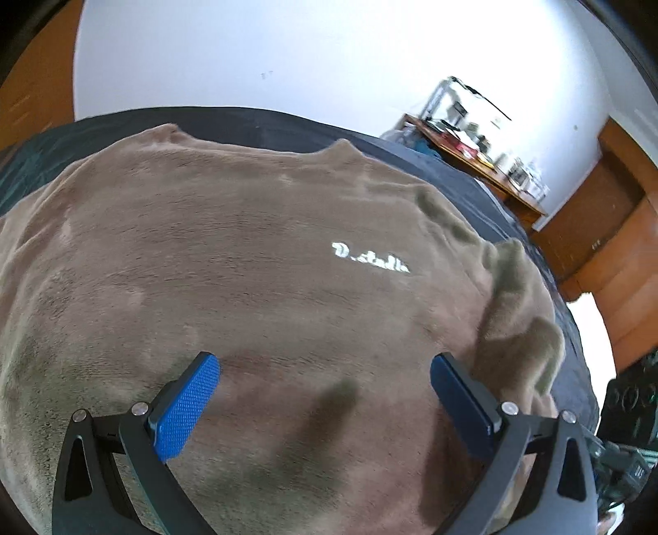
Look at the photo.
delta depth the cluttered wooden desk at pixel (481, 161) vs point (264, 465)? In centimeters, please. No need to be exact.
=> 116
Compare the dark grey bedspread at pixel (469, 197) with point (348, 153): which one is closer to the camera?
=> point (348, 153)
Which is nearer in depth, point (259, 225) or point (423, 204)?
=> point (259, 225)
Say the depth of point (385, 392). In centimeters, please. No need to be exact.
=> 13
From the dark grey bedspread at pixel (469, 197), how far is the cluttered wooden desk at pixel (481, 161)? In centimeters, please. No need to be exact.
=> 125
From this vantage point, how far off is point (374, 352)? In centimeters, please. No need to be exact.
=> 14
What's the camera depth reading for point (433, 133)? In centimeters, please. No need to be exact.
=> 113
